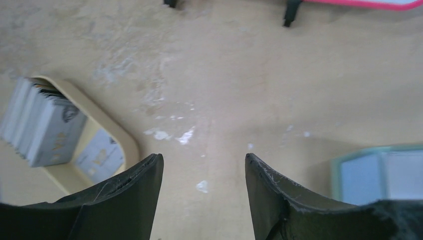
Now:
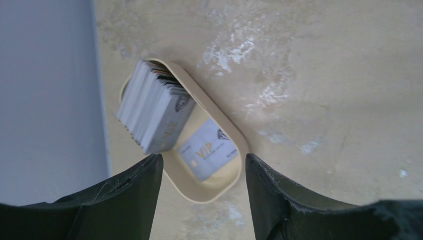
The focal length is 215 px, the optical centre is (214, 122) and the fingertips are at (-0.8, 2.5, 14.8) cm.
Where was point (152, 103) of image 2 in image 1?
[36, 115]
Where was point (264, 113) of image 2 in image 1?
[147, 115]
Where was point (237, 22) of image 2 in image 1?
[118, 43]
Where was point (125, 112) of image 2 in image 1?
[9, 129]
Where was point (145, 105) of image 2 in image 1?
[29, 119]
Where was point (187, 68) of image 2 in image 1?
[77, 85]
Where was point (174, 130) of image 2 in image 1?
[67, 141]
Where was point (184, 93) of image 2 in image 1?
[70, 104]
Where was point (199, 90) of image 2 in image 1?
[88, 102]
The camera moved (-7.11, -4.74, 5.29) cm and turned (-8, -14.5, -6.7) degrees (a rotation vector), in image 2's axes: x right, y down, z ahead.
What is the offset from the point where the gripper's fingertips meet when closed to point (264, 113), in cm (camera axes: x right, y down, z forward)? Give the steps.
In image 1: (147, 115)
Lens distortion: small
Without the rotation = (147, 115) rotated by (8, 14.5, 6.7) degrees = (206, 81)
Parallax in x = 206 - 264 = -58 px
Pixels from centre = 206 - 214 = -8 px
Depth = (focal length × move right - pixels from centre × move ahead) / parallax = (215 × (-7.11) - (-8) × 5.29) / (-58) = (-1528.65 - (-42.32)) / (-58) = -1486.33 / (-58) = 25.6 cm
Right of the camera = (x - centre x) × depth / focal length = (264 - 214) × 25.6 / 215 = 6.0 cm
Down from the camera = (y - centre y) × depth / focal length = (113 - 122) × 25.6 / 215 = -1.1 cm
Offset = (right, down, depth) - fingertips = (6.0, -1.1, 25.6) - (-0.8, 2.5, 14.8) = (6.8, -3.6, 10.8) cm
Would the fingertips close on that exact spot? no
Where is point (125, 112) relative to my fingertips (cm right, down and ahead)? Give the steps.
In image 1: (9, 129)
Lens distortion: too large to triangulate
Depth by eye ≈ 26.7 cm
Right of the camera = (x - centre x) × depth / focal length = (125 - 214) × 26.7 / 215 = -11.1 cm
Down from the camera = (y - centre y) × depth / focal length = (112 - 122) × 26.7 / 215 = -1.2 cm
Offset = (right, down, depth) - fingertips = (-11.1, -1.2, 26.7) - (-0.8, 2.5, 14.8) = (-10.3, -3.7, 11.9) cm
Would the fingertips close on that exact spot? no
